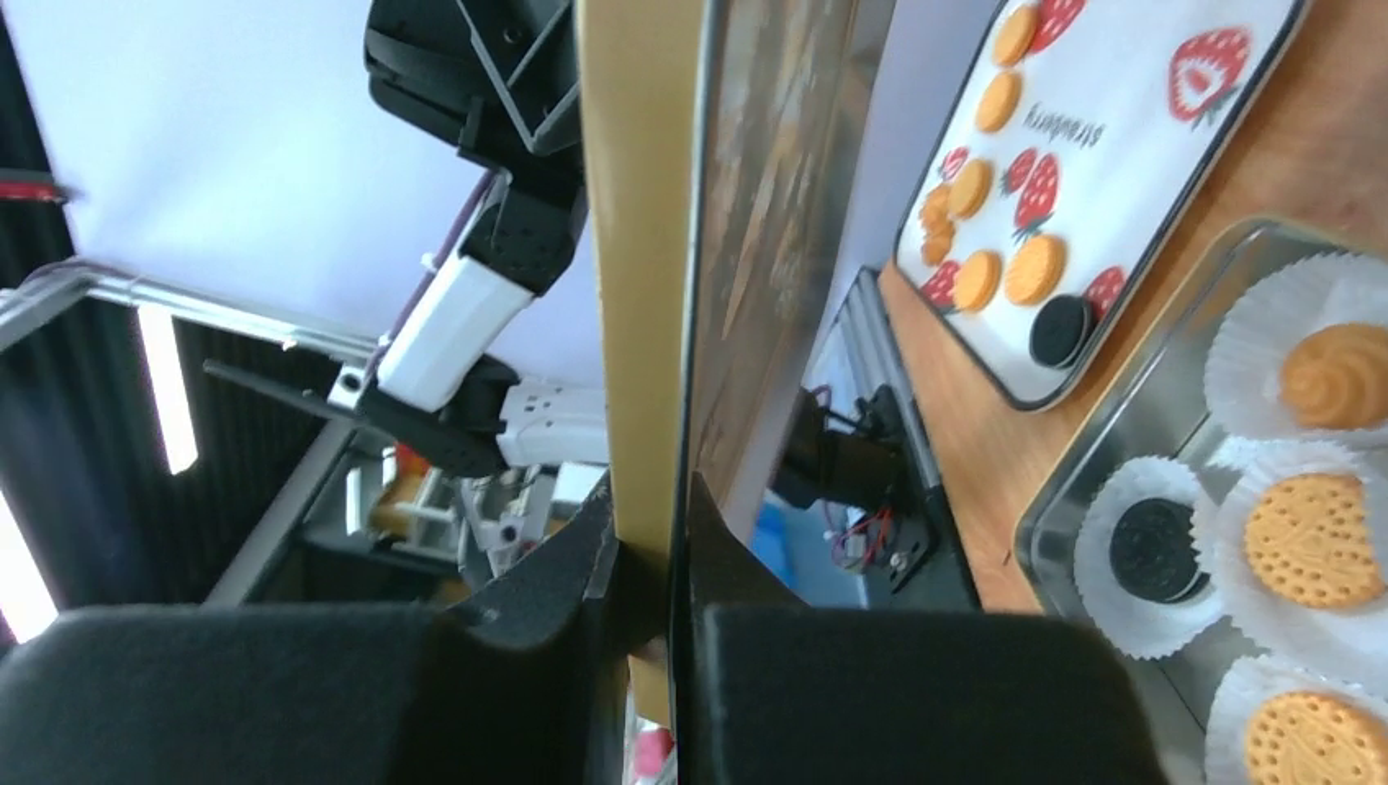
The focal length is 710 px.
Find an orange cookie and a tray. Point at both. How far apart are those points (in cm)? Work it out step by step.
Orange cookie: pixel (1038, 262), depth ≈ 47.1 cm
Tray: pixel (1115, 121), depth ≈ 45.2 cm
Gap in the image plane ≈ 9.7 cm
Depth gap = 47.1 - 45.2 = 1.9 cm
Total distance = √(gap in the image plane² + depth gap²) = √(9.7² + 1.9²) = 9.9 cm
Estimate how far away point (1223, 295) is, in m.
0.326
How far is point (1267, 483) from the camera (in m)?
0.275
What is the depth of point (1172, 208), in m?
0.367
